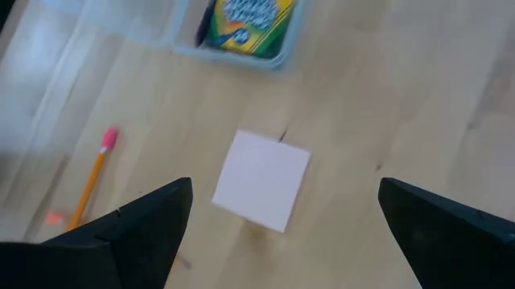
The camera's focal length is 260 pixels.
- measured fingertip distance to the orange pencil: 27.2 cm
